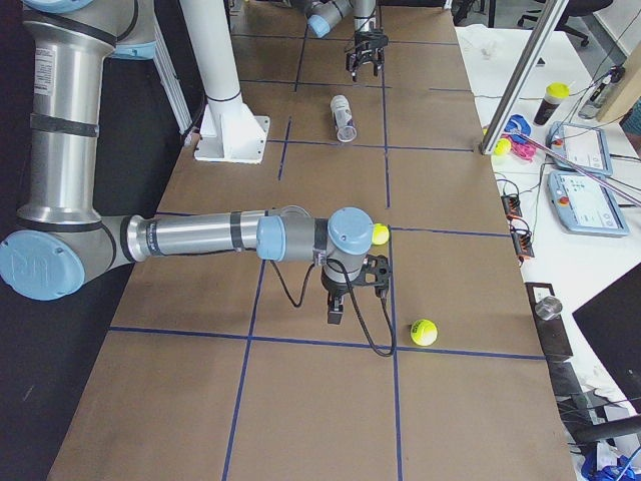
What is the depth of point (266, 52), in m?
1.858
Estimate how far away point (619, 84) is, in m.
1.594
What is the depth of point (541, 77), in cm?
192.3
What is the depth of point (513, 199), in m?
1.368
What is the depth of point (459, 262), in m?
1.163
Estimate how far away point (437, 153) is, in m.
1.442
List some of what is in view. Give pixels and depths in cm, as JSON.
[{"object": "clear tennis ball can", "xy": [347, 130], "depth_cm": 149.6}, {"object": "yellow lid dark bottle", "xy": [554, 94], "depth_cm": 157.0}, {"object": "black orange power strip", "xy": [523, 244], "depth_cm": 128.1}, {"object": "black monitor", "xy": [613, 317], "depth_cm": 87.4}, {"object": "white pedestal column", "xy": [228, 132], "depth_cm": 136.9}, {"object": "pink plastic toy", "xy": [520, 148], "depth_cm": 157.3}]
